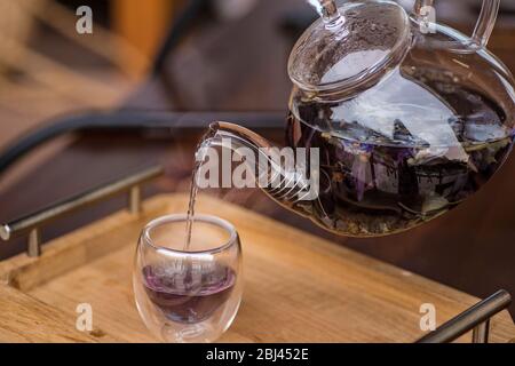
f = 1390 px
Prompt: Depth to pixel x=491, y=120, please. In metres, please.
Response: 0.770 m.

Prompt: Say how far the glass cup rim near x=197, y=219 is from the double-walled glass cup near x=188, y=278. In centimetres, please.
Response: 6.7 cm.

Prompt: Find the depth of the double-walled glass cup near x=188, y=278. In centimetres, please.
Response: 77.9 cm.

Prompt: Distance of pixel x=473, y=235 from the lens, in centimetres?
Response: 98.9 cm.

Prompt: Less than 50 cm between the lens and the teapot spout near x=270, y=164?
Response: No.

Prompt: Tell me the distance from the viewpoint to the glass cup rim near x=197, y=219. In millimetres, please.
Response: 838 mm.

